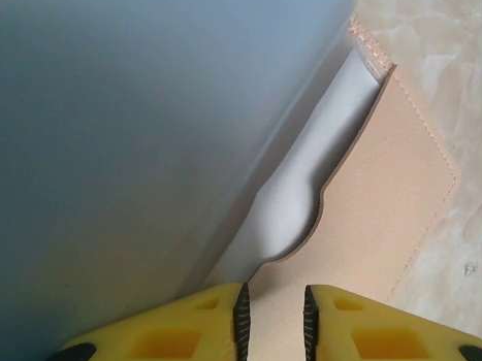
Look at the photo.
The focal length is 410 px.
[request] Identify the direction, left or right, in which the tan card holder seen at 382,202 must move to be horizontally centred in the picture.
[reply] left
[request] Image question: is the tan card holder seen at 382,202 up or down from the pale blue card seen at 103,110?
[reply] down
[request] Say right or left: which way should the pale blue card seen at 103,110 move to be centred horizontally in this photo?
[reply] right
[request] If the robot picked up the pale blue card seen at 103,110 and set it down at the tan card holder seen at 382,202, would the object move farther from the camera or closer to the camera?
[reply] farther
